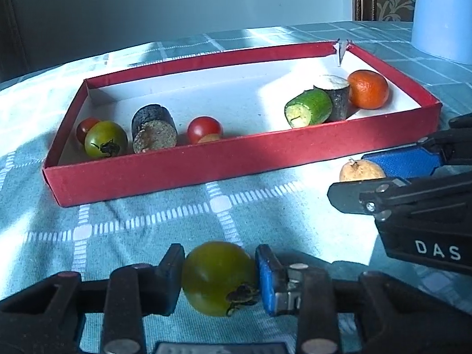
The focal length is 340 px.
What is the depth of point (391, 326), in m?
0.061
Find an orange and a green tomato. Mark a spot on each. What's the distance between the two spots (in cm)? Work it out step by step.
Orange: at (367, 89), depth ~ 28.7 cm
Green tomato: at (216, 275), depth ~ 12.6 cm
Gap across the image ~ 18.0 cm
Depth gap = 28.7 - 12.6 = 16.1 cm
Total distance = sqrt(gap across the image**2 + depth gap**2) = sqrt(18.0**2 + 16.1**2) = 24.1 cm
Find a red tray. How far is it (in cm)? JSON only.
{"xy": [231, 161], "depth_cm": 22.3}
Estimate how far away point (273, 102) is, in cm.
32.3
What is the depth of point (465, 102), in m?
0.308
